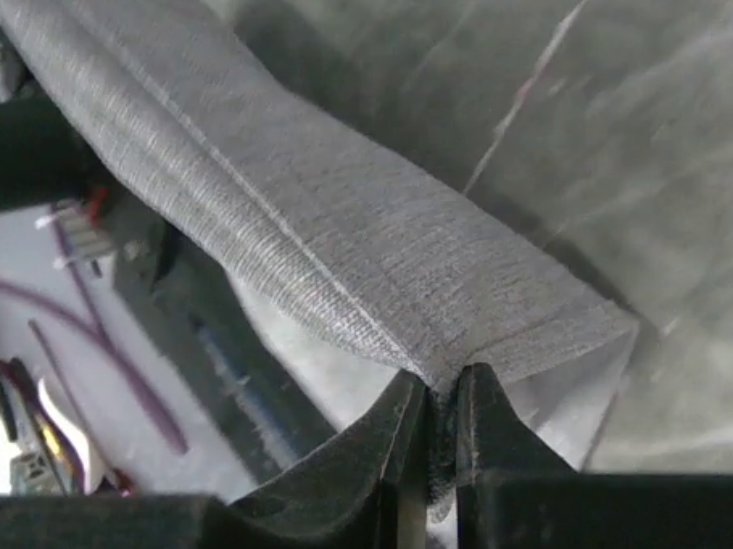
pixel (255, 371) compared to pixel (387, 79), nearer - pixel (387, 79)
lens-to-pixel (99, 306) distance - 0.537 meters
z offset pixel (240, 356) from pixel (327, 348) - 0.060 meters
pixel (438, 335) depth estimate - 0.141 meters
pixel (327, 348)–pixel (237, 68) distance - 0.181 meters
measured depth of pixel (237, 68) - 0.186 meters
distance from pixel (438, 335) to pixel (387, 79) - 0.149 meters
